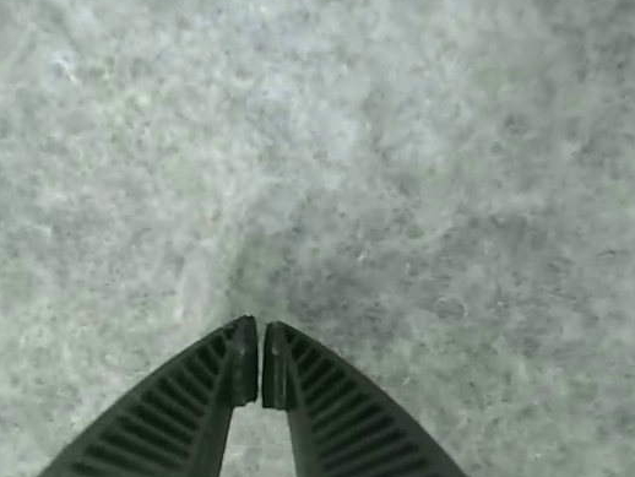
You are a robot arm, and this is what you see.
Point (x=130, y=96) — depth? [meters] 0.126 m
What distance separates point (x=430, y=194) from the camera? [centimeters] 13.3 cm
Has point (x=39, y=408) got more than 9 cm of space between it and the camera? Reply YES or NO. YES
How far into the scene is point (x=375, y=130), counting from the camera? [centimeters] 13.1 cm
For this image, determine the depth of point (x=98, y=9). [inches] 4.9 in
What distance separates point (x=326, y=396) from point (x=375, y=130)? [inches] 2.5 in
